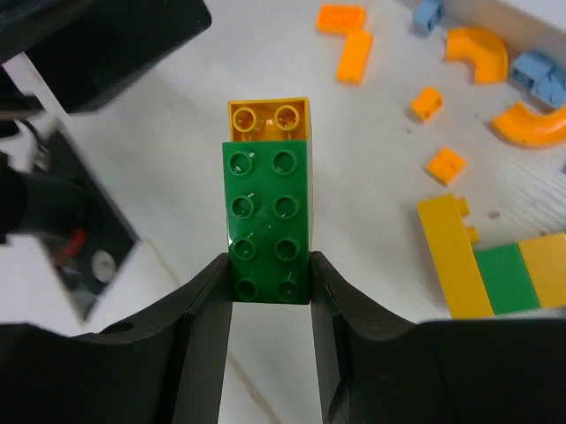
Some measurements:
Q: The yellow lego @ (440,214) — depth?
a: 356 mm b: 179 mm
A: b: 179 mm
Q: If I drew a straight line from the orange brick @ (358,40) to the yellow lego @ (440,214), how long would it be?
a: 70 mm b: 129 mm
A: b: 129 mm
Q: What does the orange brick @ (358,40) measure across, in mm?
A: 17 mm
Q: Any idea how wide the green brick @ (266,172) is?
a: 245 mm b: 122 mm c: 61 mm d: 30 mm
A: d: 30 mm
